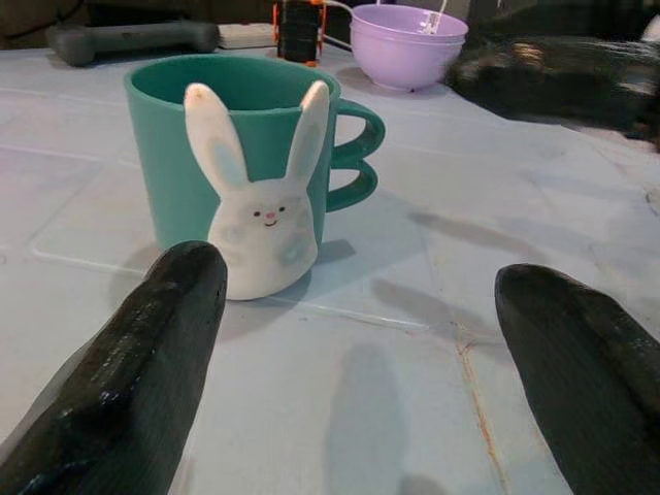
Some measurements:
From this vantage point, how far off is point (59,216)?
Answer:
237 millimetres
please estimate depth for point (419,314)
Answer:
199 millimetres
Point (618,338) is how far from the camera?
Answer:
66 millimetres
From the camera's point of view, is point (433,423) more than 67 millimetres away? Return a boolean.
Answer:
true
Find the distance between point (265,243) and the camera.
Answer:
172 millimetres
Give an estimate of the distance between point (419,314) and point (265,243).
Answer:
82 millimetres
Could you work out the distance between point (29,374) and point (59,216)?
Answer:
114 millimetres
How far is point (29,374) from where the picture was taken?
Answer:
154 millimetres
